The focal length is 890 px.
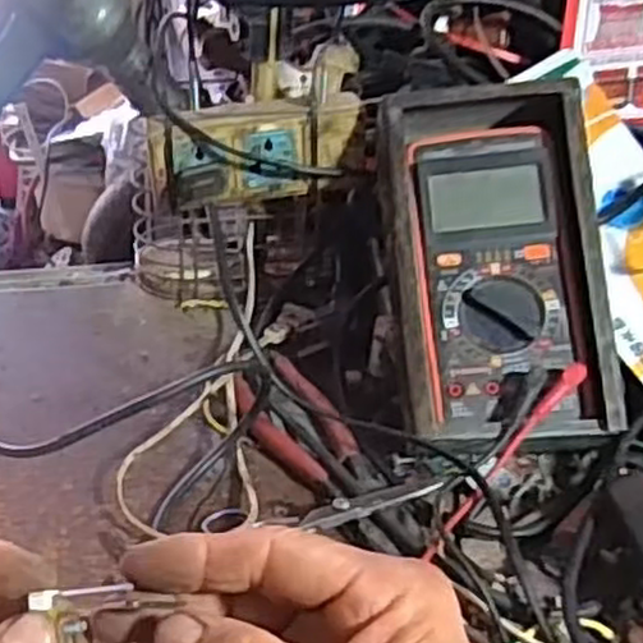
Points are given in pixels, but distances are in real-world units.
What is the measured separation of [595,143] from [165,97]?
0.270 m

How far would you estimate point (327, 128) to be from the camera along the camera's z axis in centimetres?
56.5

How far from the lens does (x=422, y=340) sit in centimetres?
50.1

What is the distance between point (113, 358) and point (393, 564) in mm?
361

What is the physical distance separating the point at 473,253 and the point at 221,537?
31.1 centimetres

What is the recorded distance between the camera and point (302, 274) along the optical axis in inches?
25.33

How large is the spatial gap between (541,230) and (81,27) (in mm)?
287

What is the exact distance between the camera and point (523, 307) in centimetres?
52.3

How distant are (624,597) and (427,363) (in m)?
0.151

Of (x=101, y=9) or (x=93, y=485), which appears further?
(x=101, y=9)

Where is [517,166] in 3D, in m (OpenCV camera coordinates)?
(0.106, -0.085, 0.552)

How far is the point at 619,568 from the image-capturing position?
476mm

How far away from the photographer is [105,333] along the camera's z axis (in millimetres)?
605

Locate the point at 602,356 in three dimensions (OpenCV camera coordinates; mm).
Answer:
(143, 21, 505)

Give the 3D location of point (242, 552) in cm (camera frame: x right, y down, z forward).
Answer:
(-2.4, 6.9, 26.0)

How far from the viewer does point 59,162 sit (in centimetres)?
195.8

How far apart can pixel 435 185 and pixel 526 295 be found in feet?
0.268

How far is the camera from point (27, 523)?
0.448 m

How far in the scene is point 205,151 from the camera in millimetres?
553
